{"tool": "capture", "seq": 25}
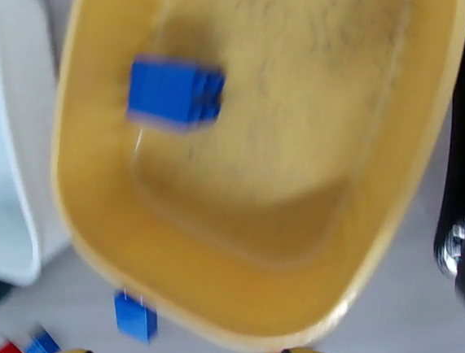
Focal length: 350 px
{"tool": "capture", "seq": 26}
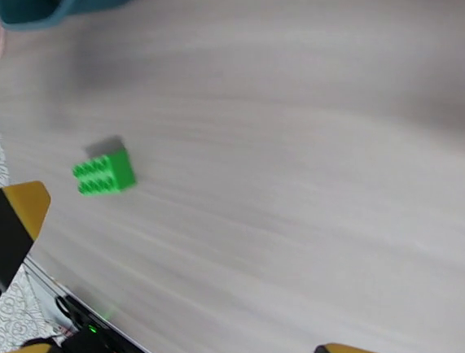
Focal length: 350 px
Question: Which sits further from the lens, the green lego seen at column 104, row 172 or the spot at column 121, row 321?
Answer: the spot at column 121, row 321

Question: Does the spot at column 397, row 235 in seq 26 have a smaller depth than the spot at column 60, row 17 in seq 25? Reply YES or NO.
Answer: YES

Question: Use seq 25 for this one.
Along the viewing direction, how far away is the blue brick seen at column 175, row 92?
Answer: roughly 163 mm

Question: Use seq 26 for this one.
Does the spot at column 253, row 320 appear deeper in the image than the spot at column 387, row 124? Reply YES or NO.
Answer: YES

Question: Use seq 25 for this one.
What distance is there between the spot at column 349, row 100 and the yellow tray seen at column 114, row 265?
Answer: roughly 148 mm

